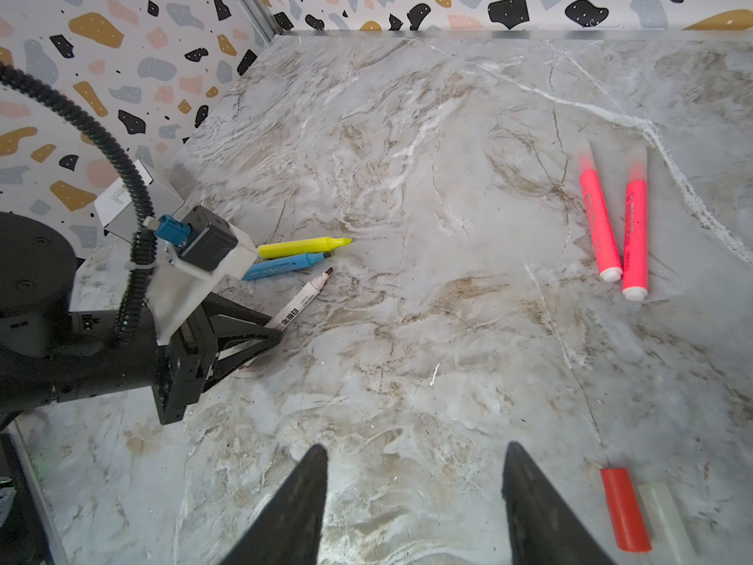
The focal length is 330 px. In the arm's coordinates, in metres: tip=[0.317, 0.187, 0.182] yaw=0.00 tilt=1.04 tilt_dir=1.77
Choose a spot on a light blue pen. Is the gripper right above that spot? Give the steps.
Light blue pen: pixel (280, 266)
Spot straight below the gripper: (493, 477)
Gap right in the picture ≈ -0.210 m
Gap up in the picture ≈ 0.189 m
Picture right, in the arm's axes = (cos(yaw), sin(yaw)) = (cos(0.00), sin(0.00)) = (1.000, 0.000)
Picture up, in the arm's axes = (-sin(yaw), cos(yaw)) = (0.000, 1.000)
Move = gap right * picture right + gap up * picture up = -0.210 * (1.000, 0.000) + 0.189 * (0.000, 1.000) = (-0.210, 0.189) m
Goal = tip + move = (0.317, 0.187) + (-0.210, 0.189) = (0.107, 0.376) m
Length of the move = sqrt((-0.210)^2 + 0.189^2) = 0.283 m
Lined up (within 0.02 m)? 0.283 >= 0.02, so no
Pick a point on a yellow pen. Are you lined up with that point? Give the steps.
Yellow pen: pixel (316, 245)
Spot straight below the gripper: (493, 477)
Gap right in the picture ≈ -0.167 m
Gap up in the picture ≈ 0.205 m
Picture right, in the arm's axes = (cos(yaw), sin(yaw)) = (cos(0.00), sin(0.00)) = (1.000, 0.000)
Picture up, in the arm's axes = (-sin(yaw), cos(yaw)) = (0.000, 1.000)
Move = gap right * picture right + gap up * picture up = -0.167 * (1.000, 0.000) + 0.205 * (0.000, 1.000) = (-0.167, 0.205) m
Goal = tip + move = (0.317, 0.187) + (-0.167, 0.205) = (0.150, 0.392) m
Length of the move = sqrt((-0.167)^2 + 0.205^2) = 0.264 m
Lined up (within 0.02 m)? 0.264 >= 0.02, so no
